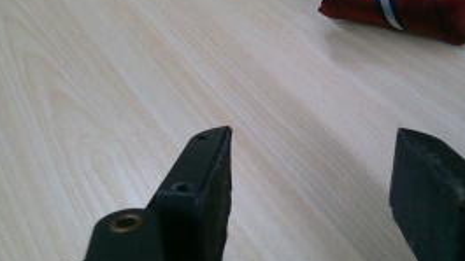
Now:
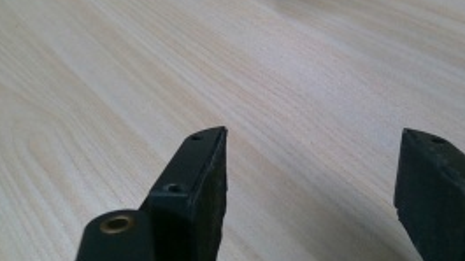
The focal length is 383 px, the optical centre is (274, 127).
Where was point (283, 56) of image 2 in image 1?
[335, 110]
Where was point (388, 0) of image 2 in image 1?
[444, 65]
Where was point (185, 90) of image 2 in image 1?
[239, 129]
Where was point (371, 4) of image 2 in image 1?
[426, 66]
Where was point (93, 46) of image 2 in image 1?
[153, 70]
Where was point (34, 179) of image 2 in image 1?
[97, 196]
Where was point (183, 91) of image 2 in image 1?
[237, 131]
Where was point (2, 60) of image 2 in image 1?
[68, 71]
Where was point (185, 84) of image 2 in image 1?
[239, 124]
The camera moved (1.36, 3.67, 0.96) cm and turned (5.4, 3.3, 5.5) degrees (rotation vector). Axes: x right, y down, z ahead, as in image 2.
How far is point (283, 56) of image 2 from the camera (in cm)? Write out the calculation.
In image 1: (335, 110)
Lens distortion: small
Corrected for the turn = (335, 110) rotated by (-5.4, -3.3, -5.5) degrees = (312, 141)
Parallax in y = 141 - 56 = 85 px
Pixels from centre = 141 - 127 = 14 px
Depth = (focal length · move down - pixels from centre · move ahead) / parallax = (383 · 3.67 - 14 · 0.96) / 85 = (1405.61 - 13.44) / 85 = 1392.17 / 85 = 16.4 cm
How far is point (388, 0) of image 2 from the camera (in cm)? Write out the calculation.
In image 1: (444, 65)
Lens distortion: small
Corrected for the turn = (444, 65) rotated by (-5.4, -3.3, -5.5) degrees = (412, 88)
Parallax in y = 88 - 0 = 88 px
Pixels from centre = 88 - 127 = -39 px
Depth = (focal length · move down - pixels from centre · move ahead) / parallax = (383 · 3.67 - (-39) · 0.96) / 88 = (1405.61 - (-37.44)) / 88 = 1443.05 / 88 = 16.4 cm
